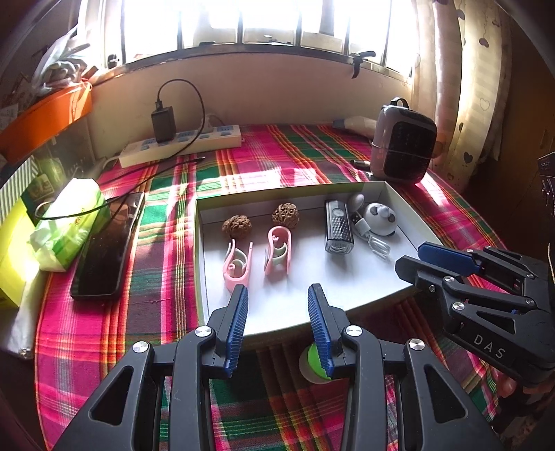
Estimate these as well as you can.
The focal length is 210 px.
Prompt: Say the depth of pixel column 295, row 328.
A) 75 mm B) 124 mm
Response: B

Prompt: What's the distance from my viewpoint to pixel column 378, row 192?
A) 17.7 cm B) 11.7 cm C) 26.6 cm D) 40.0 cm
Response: C

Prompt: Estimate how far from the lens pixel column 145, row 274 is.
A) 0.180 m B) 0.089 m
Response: A

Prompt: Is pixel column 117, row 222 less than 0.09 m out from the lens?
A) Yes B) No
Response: B

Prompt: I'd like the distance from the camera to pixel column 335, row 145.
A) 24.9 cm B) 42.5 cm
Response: B

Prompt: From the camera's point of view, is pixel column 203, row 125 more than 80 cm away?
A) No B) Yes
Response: A

